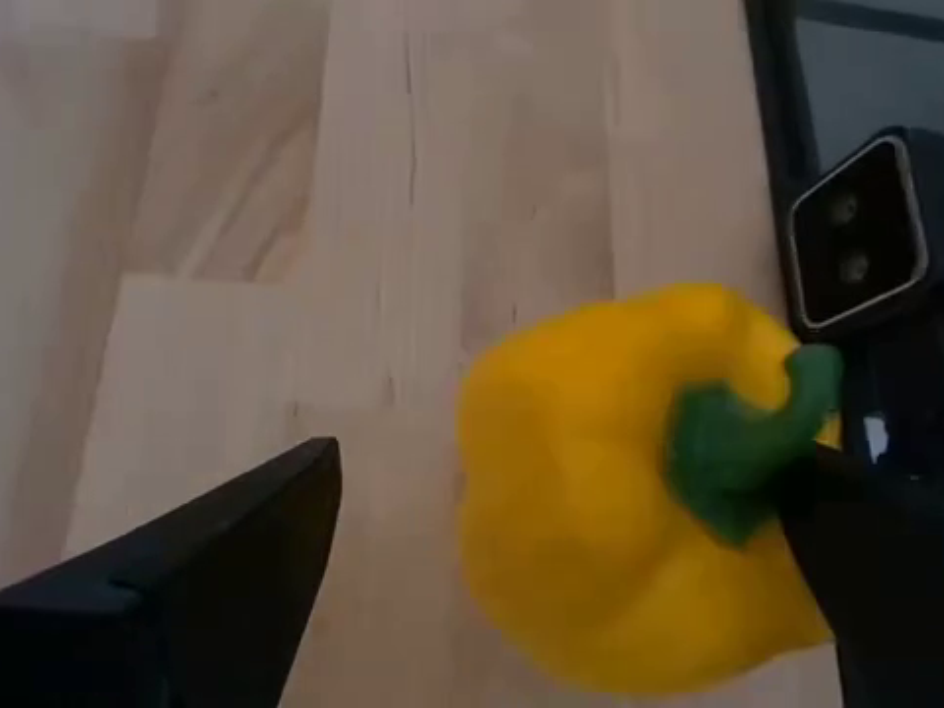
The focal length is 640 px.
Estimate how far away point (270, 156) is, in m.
0.190
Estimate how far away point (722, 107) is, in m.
0.225
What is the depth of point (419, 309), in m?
0.183
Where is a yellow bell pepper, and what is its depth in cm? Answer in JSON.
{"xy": [630, 522], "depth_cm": 9.7}
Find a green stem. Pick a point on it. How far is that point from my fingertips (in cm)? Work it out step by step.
Where the fingertips would meet: at (565, 471), depth ≈ 11.0 cm
Green stem: at (736, 443), depth ≈ 10.0 cm
Forward = object depth − fingertip depth = 10.0 − 11.0 = -1.0 cm
Right of the fingertips ≈ 2.6 cm
Down from the fingertips ≈ -0.6 cm
Distance = √(forward² + right² + down²) = √((-1.0)² + 2.6² + (-0.6)²) = 2.8 cm
